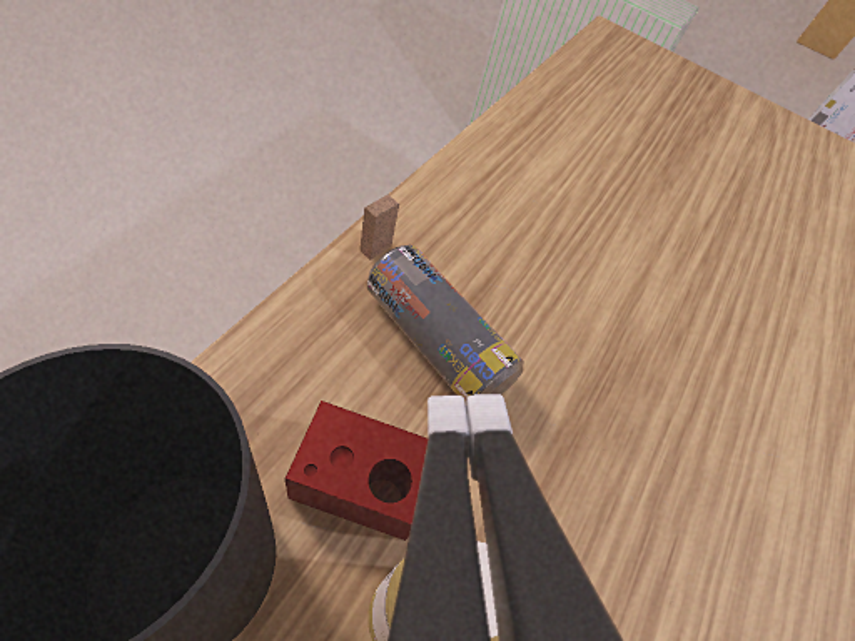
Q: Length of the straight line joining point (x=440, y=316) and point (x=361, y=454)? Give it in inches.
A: 5
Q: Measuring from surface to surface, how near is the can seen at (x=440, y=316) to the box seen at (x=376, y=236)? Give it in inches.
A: 1
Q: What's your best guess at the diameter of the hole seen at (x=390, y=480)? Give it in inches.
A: 1
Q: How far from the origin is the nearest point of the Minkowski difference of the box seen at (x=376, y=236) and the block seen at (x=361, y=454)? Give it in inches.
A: 6
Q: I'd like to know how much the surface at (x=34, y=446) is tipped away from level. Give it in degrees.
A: 90
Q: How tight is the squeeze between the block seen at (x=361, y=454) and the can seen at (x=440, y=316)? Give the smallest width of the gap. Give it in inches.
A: 2
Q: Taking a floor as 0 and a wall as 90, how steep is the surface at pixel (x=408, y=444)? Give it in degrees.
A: 0
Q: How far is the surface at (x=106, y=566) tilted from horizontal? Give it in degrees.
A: 0
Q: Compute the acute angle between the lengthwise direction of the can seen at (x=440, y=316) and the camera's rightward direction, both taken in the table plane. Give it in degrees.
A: 50
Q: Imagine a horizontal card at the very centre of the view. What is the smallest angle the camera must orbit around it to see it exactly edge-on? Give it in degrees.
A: 55
